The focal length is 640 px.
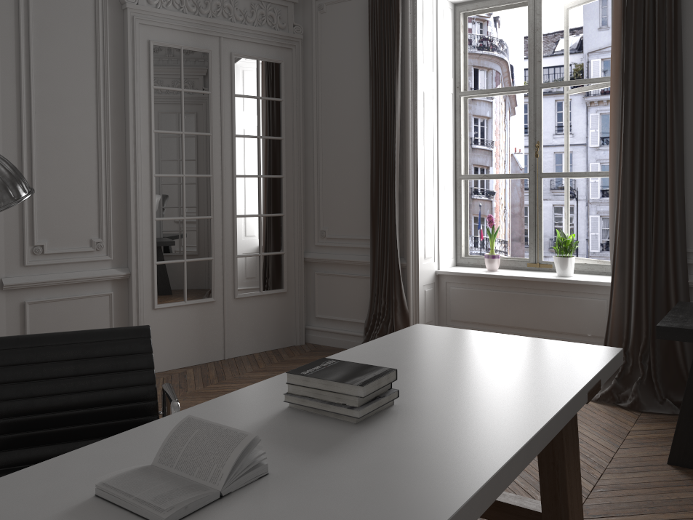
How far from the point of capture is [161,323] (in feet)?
16.3

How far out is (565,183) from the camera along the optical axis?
5617 millimetres

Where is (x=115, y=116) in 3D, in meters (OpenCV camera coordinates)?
(-1.70, -1.05, 4.67)

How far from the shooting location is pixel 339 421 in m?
1.77

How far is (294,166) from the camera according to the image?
5641 mm

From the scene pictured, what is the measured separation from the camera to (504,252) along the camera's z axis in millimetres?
8346

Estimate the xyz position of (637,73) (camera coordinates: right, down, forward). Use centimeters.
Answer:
(187, -120, 403)

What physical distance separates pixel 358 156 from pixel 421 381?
11.7 feet

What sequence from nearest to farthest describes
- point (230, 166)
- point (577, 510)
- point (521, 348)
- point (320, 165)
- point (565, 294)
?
1. point (577, 510)
2. point (521, 348)
3. point (565, 294)
4. point (230, 166)
5. point (320, 165)

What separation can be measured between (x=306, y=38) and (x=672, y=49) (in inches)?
120

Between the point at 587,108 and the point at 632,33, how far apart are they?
382cm

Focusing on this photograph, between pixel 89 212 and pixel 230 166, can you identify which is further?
pixel 230 166

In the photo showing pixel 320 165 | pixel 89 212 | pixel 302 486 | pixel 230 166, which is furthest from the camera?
pixel 320 165

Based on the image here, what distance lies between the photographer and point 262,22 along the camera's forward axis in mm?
5313

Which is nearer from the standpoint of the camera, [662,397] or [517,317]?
[662,397]

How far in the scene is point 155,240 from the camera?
4885mm

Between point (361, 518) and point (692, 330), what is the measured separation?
2.18m

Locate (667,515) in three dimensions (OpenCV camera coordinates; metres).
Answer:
(1.34, 1.06, 2.78)

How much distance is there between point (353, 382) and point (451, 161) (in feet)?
13.6

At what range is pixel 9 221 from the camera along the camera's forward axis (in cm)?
428

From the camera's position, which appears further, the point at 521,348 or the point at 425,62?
the point at 425,62

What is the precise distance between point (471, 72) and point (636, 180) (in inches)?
180

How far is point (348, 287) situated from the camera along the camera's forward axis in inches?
222
